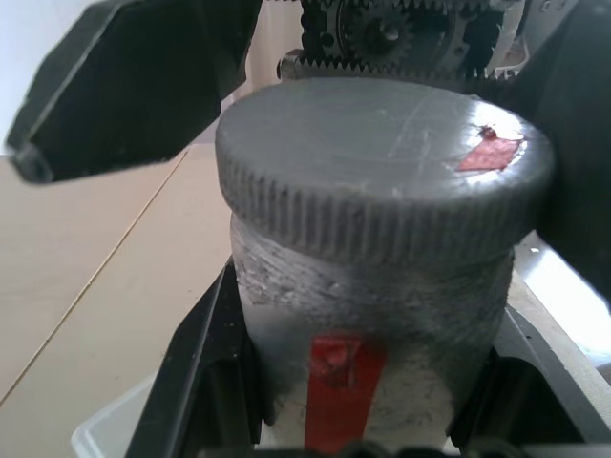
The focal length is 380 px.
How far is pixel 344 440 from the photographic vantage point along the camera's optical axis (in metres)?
0.065

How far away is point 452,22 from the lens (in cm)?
8.6

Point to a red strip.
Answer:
(340, 377)

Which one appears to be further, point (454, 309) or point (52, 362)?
point (52, 362)

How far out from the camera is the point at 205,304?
0.071 metres

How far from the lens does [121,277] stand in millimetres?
357

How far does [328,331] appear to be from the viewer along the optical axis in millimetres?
55

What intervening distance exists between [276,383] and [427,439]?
30 mm

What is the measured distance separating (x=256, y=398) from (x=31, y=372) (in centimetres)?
28.2

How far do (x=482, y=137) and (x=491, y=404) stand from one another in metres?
0.046

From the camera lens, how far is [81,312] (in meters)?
0.317

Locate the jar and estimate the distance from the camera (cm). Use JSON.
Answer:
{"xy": [364, 316], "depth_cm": 5.4}

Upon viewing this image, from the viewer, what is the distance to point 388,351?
0.056 metres

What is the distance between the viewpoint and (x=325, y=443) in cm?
6.6

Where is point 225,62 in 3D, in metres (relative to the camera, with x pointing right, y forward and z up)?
(-0.017, 0.079, 0.036)

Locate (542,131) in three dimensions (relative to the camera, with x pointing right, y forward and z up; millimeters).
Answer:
(38, 60, 16)

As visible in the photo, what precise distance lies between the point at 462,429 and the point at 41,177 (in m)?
0.087

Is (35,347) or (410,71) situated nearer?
(410,71)

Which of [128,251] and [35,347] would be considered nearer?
[35,347]
